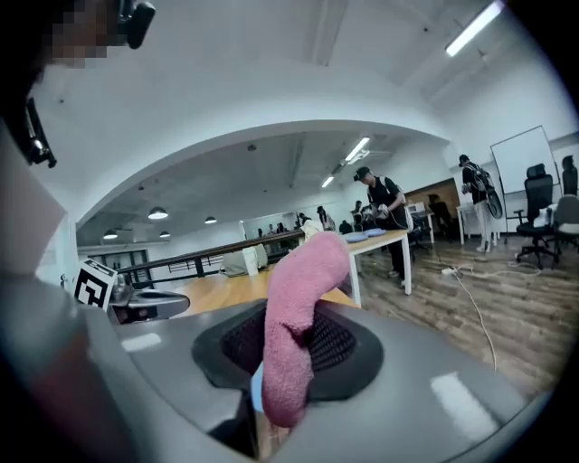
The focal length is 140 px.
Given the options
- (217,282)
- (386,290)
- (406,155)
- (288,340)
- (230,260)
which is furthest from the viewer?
(406,155)

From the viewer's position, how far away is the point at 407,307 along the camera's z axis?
3.388ft

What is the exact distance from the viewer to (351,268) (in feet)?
3.74

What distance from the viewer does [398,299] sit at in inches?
47.55

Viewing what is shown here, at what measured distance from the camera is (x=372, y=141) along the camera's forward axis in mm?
3302

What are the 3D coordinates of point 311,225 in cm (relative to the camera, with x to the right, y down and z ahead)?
(20.7, -6.1, 121.5)

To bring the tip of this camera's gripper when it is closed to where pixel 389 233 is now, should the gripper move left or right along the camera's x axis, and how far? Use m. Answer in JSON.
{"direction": "right", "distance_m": 1.135}

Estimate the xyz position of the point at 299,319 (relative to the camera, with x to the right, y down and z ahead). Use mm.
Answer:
(7, 55, 77)

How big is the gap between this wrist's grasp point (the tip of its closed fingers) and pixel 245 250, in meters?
0.83

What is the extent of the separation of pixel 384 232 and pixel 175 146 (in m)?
2.58

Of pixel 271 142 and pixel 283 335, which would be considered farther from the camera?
pixel 271 142

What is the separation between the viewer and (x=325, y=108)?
1.28 metres

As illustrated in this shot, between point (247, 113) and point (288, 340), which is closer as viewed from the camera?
point (288, 340)

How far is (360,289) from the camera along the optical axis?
5.671 feet

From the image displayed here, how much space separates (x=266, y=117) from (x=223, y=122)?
0.48 m

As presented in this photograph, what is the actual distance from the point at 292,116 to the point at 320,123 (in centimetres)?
33.7

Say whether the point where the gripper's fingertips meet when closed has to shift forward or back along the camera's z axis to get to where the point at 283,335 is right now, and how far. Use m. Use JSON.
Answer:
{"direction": "back", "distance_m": 0.032}

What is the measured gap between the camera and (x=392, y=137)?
9.859 feet

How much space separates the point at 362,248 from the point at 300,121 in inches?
57.76

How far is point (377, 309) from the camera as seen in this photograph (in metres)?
1.19

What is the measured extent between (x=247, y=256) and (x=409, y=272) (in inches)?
66.06

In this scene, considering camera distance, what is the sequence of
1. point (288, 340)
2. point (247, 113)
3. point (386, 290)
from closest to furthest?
point (288, 340) → point (247, 113) → point (386, 290)

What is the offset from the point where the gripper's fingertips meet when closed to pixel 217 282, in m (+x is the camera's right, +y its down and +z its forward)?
(-0.494, 0.302, 0.762)

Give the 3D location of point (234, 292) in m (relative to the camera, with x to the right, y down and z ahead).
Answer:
(-0.272, 0.304, 0.632)

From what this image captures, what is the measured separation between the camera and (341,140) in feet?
11.67

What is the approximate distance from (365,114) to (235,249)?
2264 mm

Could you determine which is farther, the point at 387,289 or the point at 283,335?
the point at 387,289
